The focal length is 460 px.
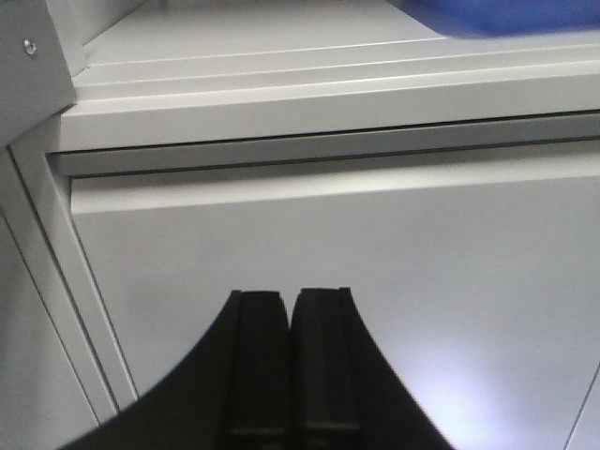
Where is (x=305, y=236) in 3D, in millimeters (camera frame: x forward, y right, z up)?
(328, 12, -23)

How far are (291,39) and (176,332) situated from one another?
0.26 m

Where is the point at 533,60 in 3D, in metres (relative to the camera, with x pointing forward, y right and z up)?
(0.288, 0.151, 0.089)

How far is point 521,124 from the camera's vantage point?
0.28 meters

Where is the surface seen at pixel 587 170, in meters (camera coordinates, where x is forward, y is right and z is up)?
(0.307, 0.196, 0.022)

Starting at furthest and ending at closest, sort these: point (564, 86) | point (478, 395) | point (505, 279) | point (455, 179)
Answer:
point (478, 395) → point (505, 279) → point (455, 179) → point (564, 86)

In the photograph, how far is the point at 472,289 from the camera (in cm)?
35.8

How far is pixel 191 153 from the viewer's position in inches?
11.54

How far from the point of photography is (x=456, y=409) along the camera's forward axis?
0.44 m

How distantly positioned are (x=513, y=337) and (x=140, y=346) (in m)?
0.31

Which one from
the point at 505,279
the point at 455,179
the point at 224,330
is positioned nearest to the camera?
the point at 224,330

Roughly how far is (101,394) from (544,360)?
1.283 feet

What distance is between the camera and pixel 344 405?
0.246 ft

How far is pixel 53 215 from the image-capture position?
1.038 feet

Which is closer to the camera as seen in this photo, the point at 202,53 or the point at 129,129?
the point at 129,129

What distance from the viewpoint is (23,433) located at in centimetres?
43.9

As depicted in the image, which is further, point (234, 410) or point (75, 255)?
point (75, 255)

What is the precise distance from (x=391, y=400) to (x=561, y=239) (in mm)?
316

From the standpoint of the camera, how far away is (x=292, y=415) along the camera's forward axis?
0.238 feet

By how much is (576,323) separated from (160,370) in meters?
0.35

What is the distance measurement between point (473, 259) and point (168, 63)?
26.7 centimetres

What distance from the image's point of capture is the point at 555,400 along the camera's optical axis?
439mm

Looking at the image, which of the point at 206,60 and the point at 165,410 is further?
the point at 206,60
